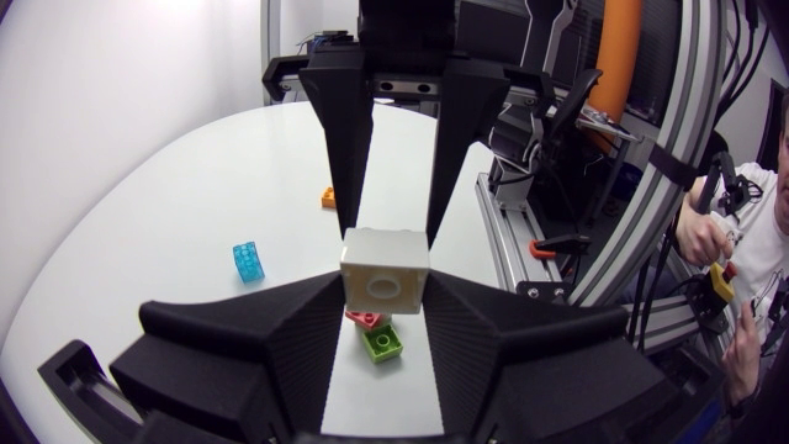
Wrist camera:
The camera sees the blue brick at a depth of 0.31 meters.
The white duplo block is roughly 0.03 meters across.
